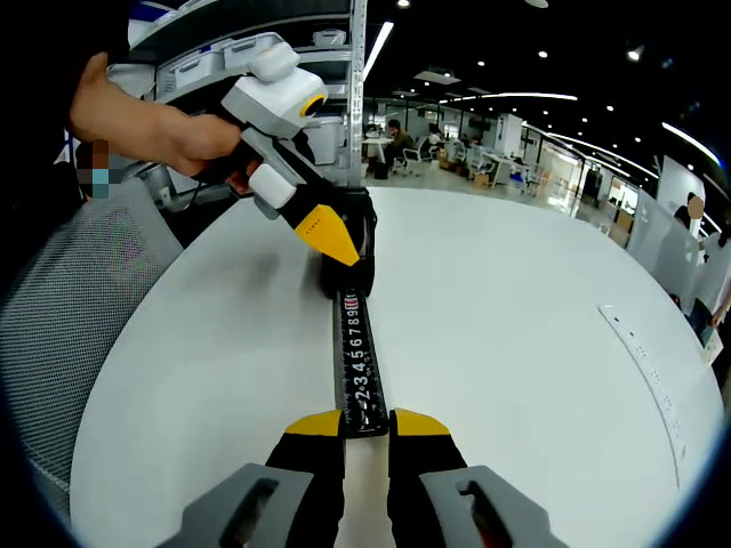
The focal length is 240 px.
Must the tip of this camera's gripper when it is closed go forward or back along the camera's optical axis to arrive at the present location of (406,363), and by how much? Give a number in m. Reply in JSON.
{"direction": "forward", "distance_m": 0.038}

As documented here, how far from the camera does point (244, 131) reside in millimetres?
128

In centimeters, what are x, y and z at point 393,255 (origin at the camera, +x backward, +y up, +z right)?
(-28.1, 4.3, 2.9)

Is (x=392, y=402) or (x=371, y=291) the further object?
(x=371, y=291)

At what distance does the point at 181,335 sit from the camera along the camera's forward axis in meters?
0.169

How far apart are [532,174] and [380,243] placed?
218.02 inches

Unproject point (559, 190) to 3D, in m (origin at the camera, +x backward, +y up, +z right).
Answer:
(-3.557, 2.125, 3.984)

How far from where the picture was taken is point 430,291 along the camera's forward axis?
0.748 feet

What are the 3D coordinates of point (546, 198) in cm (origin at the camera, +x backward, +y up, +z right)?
(-373.6, 193.8, 368.5)

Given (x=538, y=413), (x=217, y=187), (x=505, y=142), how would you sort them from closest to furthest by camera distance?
1. (x=538, y=413)
2. (x=217, y=187)
3. (x=505, y=142)

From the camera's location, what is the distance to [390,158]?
4099mm

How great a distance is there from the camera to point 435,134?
4652 mm

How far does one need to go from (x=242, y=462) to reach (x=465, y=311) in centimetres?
21.0

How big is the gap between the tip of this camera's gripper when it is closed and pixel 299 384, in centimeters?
5.4

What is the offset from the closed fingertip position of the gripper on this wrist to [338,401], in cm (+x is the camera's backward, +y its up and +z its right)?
(-1.3, -0.7, -2.3)

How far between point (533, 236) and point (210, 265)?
530 millimetres

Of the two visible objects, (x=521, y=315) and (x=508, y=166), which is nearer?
(x=521, y=315)

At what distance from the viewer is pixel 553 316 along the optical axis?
201 millimetres

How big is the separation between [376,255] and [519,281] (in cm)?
17.6

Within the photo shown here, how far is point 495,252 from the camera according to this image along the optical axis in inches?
11.81

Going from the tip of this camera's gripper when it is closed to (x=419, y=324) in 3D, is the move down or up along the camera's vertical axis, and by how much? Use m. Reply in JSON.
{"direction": "up", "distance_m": 0.034}

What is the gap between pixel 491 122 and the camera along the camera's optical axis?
14.444 feet

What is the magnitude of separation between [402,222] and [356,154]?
0.710 metres

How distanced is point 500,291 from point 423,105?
6426mm

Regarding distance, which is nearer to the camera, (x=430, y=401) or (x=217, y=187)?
(x=430, y=401)

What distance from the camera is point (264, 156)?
141 millimetres

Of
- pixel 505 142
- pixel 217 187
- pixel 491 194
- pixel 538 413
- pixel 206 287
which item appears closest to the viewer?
pixel 538 413
